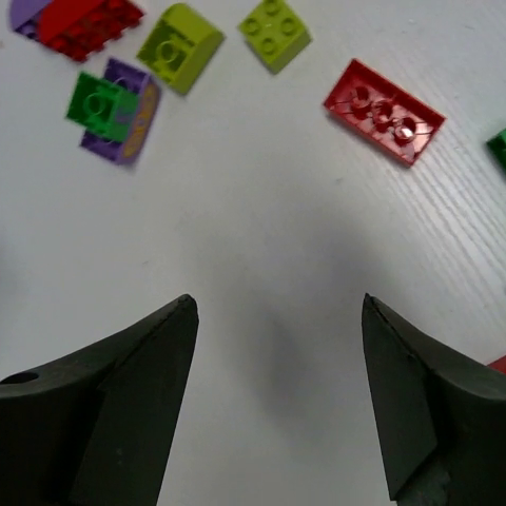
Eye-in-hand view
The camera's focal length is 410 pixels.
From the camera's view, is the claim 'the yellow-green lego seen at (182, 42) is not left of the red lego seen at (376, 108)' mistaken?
yes
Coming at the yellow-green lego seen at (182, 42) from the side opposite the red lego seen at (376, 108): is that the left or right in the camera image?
left
